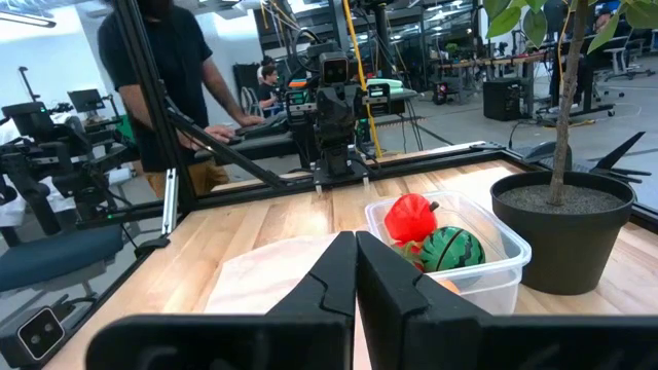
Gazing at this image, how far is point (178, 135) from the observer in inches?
29.02

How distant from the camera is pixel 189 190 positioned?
30.16 inches

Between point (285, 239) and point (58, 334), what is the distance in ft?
1.033

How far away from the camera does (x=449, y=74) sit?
5.137 meters

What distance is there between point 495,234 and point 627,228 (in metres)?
0.238

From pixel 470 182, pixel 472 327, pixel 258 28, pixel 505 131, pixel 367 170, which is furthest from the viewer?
pixel 258 28

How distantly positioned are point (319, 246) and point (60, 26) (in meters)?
5.093

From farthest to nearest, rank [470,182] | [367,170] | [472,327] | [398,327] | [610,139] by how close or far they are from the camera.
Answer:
1. [610,139]
2. [367,170]
3. [470,182]
4. [398,327]
5. [472,327]

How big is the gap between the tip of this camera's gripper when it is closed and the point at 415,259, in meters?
0.249

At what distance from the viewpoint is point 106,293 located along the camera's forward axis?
0.497 metres

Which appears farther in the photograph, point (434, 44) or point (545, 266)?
point (434, 44)

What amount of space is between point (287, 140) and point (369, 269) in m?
1.072

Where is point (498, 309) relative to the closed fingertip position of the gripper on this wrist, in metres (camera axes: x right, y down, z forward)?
(0.135, 0.085, 0.172)

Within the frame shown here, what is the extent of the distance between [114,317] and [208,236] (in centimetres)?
21.5

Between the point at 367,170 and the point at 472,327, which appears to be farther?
the point at 367,170

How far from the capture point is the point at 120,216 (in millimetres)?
805

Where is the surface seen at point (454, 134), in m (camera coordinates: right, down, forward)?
(1.529, -0.638, 3.961)

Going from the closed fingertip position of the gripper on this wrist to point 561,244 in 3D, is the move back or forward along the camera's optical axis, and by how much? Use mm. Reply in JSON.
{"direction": "forward", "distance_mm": 202}

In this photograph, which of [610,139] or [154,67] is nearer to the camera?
[154,67]

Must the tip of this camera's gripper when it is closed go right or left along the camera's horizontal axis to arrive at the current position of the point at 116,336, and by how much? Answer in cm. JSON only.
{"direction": "left", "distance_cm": 3.3}

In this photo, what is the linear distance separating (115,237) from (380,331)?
1.878 meters

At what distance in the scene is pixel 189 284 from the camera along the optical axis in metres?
0.482

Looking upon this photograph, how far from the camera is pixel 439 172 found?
74.7 cm

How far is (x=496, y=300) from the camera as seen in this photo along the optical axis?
275 mm

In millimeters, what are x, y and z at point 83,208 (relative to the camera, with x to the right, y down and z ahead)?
(-567, 48, 772)

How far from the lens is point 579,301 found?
0.326 metres

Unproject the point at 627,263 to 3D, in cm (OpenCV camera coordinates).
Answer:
(33.2, 8.4, 36.4)
